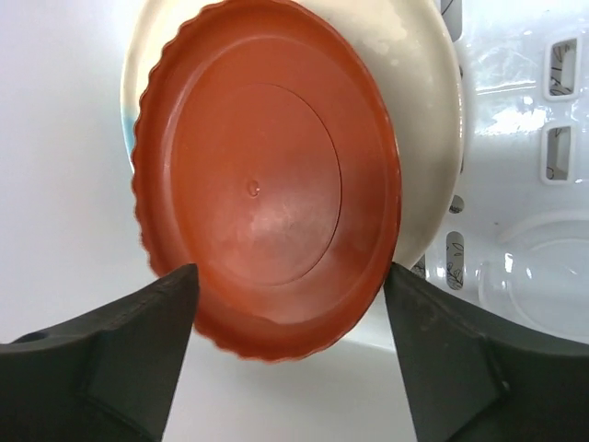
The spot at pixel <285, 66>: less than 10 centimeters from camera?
no

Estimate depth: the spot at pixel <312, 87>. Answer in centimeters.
14.9 centimeters

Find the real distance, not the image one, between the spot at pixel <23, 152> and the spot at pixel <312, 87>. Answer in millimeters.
177 millimeters

